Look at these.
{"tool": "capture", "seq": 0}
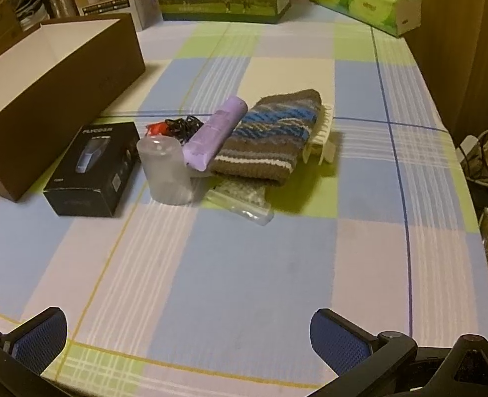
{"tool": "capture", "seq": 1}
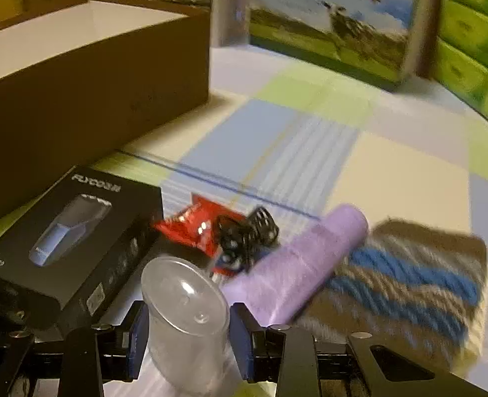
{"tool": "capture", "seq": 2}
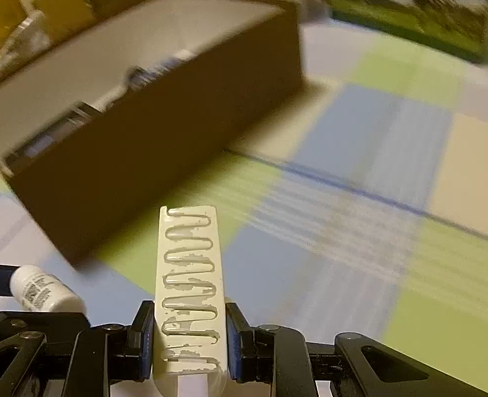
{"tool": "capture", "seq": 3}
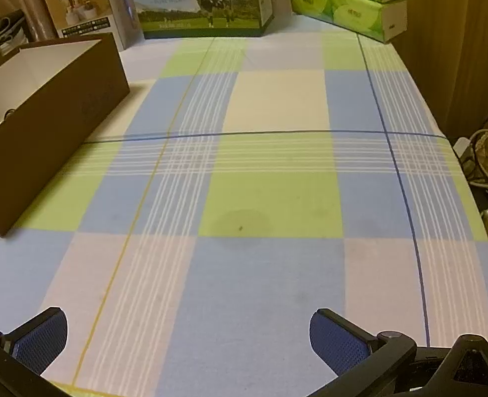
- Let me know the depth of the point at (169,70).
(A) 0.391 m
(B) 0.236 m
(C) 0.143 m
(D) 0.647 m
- (D) 0.647 m
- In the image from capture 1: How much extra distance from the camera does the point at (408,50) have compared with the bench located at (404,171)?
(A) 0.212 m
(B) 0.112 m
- (B) 0.112 m
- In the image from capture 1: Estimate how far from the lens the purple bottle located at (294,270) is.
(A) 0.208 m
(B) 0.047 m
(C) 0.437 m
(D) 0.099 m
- (A) 0.208 m
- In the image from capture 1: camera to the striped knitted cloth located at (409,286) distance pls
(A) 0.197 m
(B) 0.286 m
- (A) 0.197 m
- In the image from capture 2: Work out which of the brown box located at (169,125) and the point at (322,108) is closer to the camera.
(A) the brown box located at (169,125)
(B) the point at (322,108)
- (A) the brown box located at (169,125)
